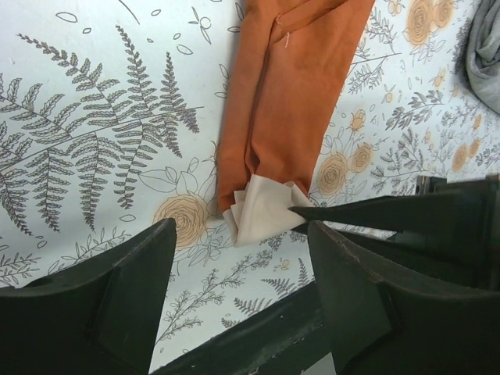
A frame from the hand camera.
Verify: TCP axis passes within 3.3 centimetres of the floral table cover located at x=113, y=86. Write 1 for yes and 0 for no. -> 0
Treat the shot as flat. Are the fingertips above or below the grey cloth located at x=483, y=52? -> below
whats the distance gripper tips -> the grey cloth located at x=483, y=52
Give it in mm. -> 356 millimetres
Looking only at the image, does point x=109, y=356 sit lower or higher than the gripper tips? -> lower
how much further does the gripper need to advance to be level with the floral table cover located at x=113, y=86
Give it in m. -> 0.064 metres
